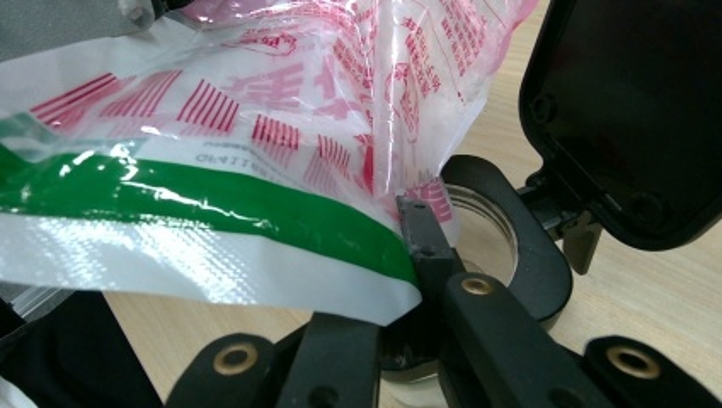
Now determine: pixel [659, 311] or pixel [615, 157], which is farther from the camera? Pixel [659, 311].
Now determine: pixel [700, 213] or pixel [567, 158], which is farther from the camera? Pixel [567, 158].
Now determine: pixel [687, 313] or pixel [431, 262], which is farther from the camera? Pixel [687, 313].
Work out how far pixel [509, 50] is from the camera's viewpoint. About 13 in.
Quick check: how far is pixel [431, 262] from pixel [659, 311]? About 6 in.
